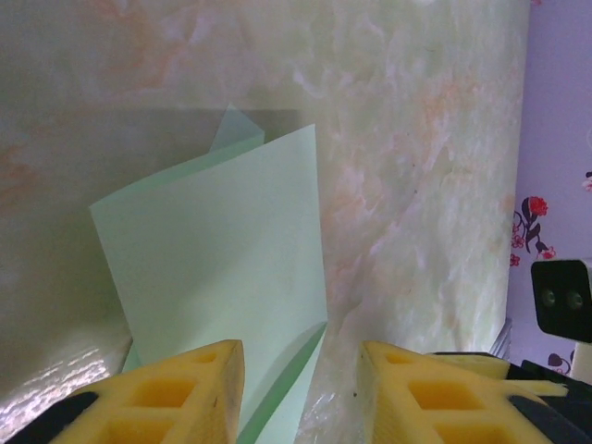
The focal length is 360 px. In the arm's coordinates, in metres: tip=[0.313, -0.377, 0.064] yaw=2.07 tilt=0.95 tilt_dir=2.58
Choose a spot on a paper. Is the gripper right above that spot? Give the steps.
Paper: pixel (210, 240)
Where the gripper would land: (198, 298)
Gap right in the image ≈ 0.005 m
Gap up in the image ≈ 0.019 m
Image right, in the arm's axes = (cos(yaw), sin(yaw)) = (cos(2.07), sin(2.07)) = (-0.479, 0.878)
Image up, in the arm's axes = (-sin(yaw), cos(yaw)) = (-0.878, -0.479)
Move = gap right × image right + gap up × image up = 0.005 × (-0.479, 0.878) + 0.019 × (-0.878, -0.479) = (-0.019, -0.005) m
Target = tip + move = (0.313, -0.377) + (-0.019, -0.005) = (0.294, -0.382) m
Distance to move = √((-0.019)² + (-0.005)²) = 0.01965 m
Lined up (within 0.02 m)? 0.01965 < 0.02, so yes
